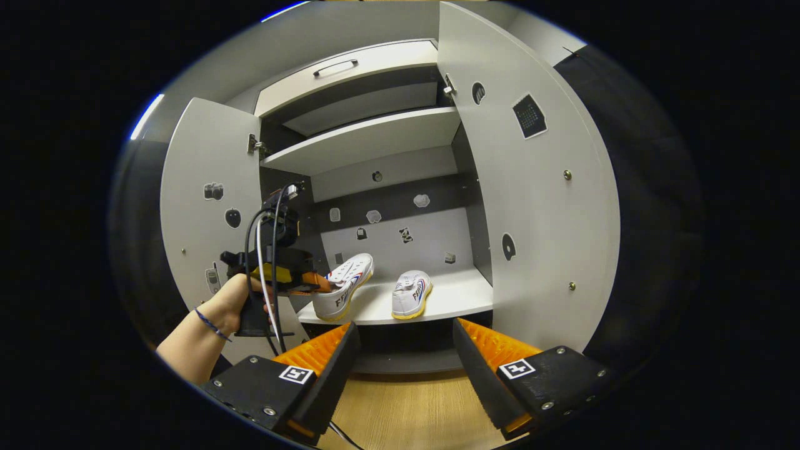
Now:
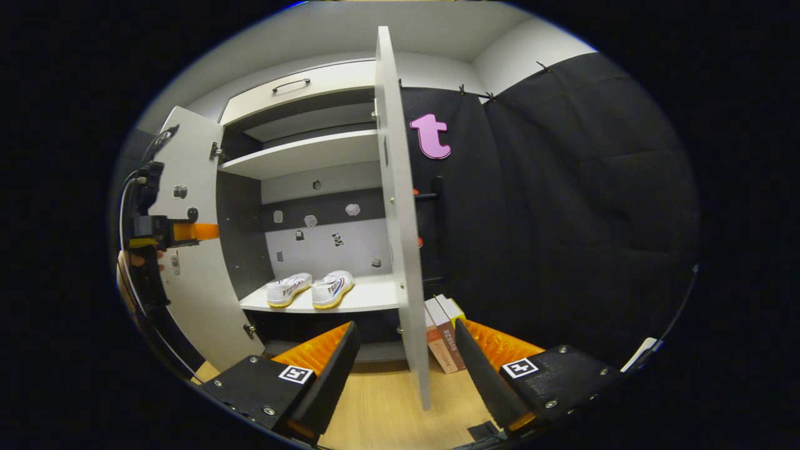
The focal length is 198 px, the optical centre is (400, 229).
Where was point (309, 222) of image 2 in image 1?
[372, 218]
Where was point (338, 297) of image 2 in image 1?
[423, 304]
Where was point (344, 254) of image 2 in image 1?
[414, 251]
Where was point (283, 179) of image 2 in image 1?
[337, 173]
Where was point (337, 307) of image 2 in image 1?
[422, 316]
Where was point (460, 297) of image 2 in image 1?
hidden
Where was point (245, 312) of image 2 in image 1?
[303, 326]
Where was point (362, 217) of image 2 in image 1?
[433, 209]
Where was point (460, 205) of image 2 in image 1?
hidden
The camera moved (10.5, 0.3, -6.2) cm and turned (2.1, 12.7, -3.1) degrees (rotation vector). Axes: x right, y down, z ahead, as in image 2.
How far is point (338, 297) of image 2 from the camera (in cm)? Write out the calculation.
Same point in image 1: (423, 304)
Lens distortion: too large to triangulate
Depth by eye: about 44.9 cm
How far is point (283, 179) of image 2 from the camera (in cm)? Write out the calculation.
Same point in image 1: (337, 173)
Lens distortion: too large to triangulate
Depth by eye: about 65.0 cm
